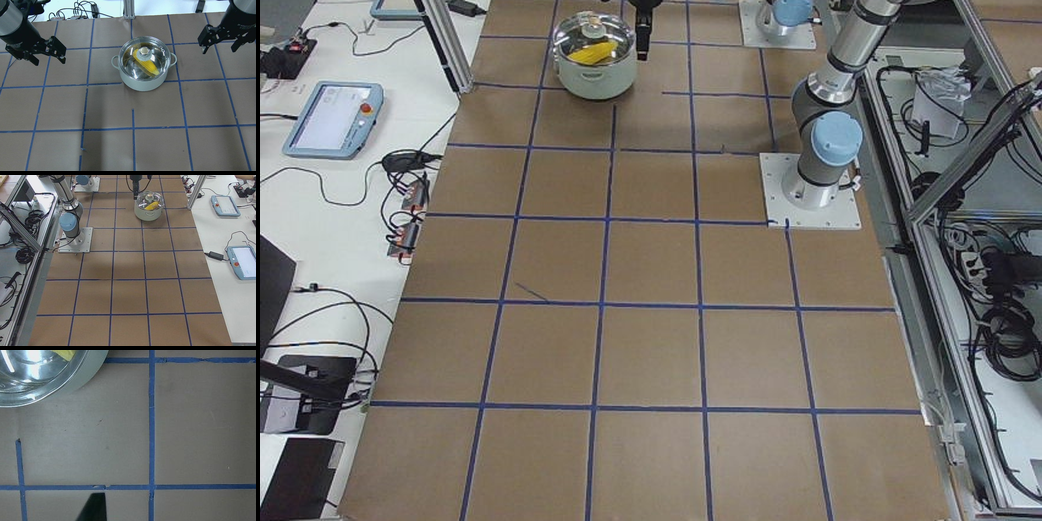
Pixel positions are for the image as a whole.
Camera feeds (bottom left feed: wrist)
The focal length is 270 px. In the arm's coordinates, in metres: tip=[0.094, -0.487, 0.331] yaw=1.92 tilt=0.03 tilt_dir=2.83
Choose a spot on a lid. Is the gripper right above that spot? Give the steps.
Lid: at (13, 358)
Going straight down, the gripper lands at: (170, 414)
Offset right in the image ~ -0.248 m
Offset up in the image ~ 0.103 m
Image right, in the arm's axes = (cos(yaw), sin(yaw)) = (cos(1.92), sin(1.92)) = (-0.342, 0.940)
Image up, in the arm's axes = (-sin(yaw), cos(yaw)) = (-0.940, -0.342)
Move = offset right * image right + offset up * image up = -0.248 * (-0.342, 0.940) + 0.103 * (-0.940, -0.342) = (-0.012, -0.268) m
Target = tip + move = (0.094, -0.487) + (-0.012, -0.268) = (0.082, -0.755) m
Distance to move = sqrt((-0.012)**2 + (-0.268)**2) = 0.268 m
Lined up (within 0.02 m)? 0.268 >= 0.02, so no
